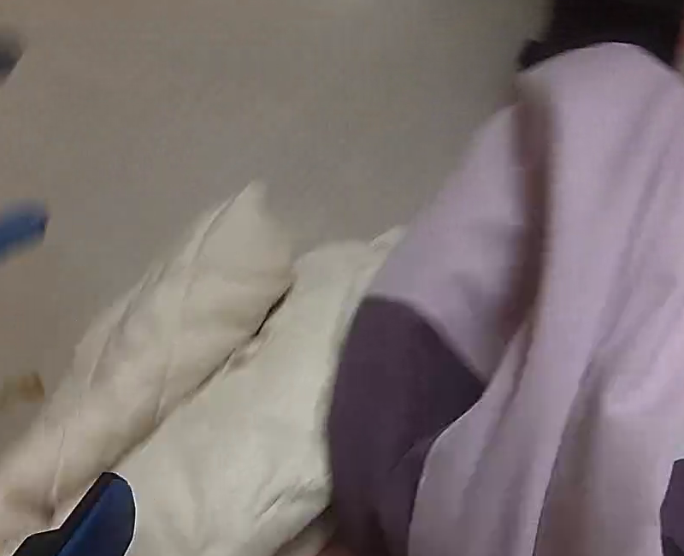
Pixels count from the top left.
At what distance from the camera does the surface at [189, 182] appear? approximately 46.5 cm
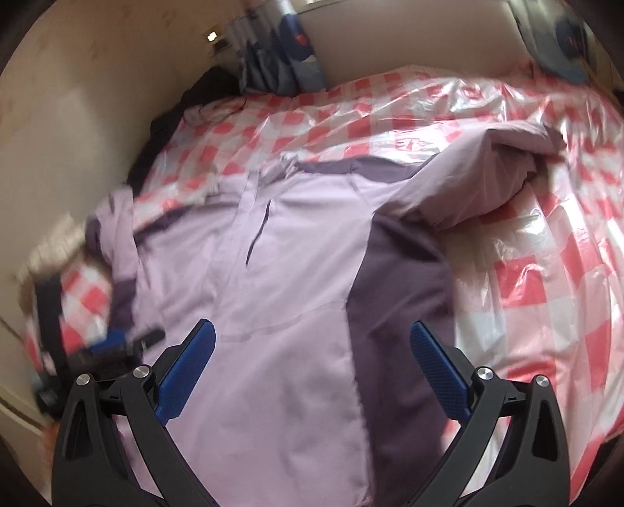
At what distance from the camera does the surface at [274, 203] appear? approximately 40.1 cm
